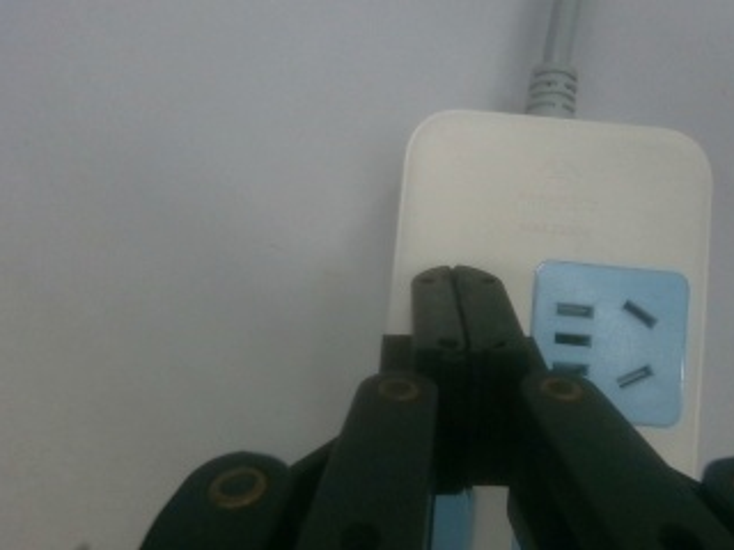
The camera sees the surface at x=705, y=209 at a depth of 0.106 meters.
The z-distance from the camera to the surface at x=404, y=200 is 0.113 meters.
The distance from the camera to the surface at x=168, y=195 is 0.148 meters.
